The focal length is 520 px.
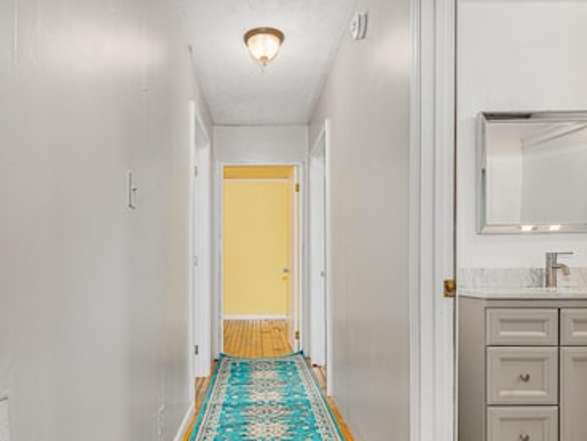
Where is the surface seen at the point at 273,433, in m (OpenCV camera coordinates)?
(-0.11, 1.20, 2.85)

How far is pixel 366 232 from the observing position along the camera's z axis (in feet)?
8.33

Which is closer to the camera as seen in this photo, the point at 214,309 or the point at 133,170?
the point at 133,170

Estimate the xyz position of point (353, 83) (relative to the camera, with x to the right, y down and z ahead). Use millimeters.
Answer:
(319, -735, 2940)

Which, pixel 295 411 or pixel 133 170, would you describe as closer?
pixel 133 170

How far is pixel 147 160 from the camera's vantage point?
1.99m

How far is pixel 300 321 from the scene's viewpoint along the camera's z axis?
5.21 metres

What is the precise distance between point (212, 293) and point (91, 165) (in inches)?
139

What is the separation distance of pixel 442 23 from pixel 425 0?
0.31 ft

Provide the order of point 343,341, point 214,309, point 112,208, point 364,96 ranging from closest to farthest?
point 112,208, point 364,96, point 343,341, point 214,309

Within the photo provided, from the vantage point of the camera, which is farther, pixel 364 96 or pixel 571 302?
pixel 364 96

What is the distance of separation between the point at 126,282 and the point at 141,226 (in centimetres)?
29

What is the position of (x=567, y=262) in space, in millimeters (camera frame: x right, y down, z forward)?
(1382, 222, 2722)

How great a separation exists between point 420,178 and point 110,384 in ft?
3.80

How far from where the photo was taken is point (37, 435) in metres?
0.93

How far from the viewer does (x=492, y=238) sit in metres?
2.74

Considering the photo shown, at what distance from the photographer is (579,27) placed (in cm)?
282

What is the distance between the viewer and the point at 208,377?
426 cm

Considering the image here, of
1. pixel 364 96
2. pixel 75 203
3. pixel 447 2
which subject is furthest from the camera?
pixel 364 96

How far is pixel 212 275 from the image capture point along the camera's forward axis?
4.76 m

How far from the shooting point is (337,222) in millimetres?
3491

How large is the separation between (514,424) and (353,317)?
1008 mm

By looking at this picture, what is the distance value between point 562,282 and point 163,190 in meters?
2.01
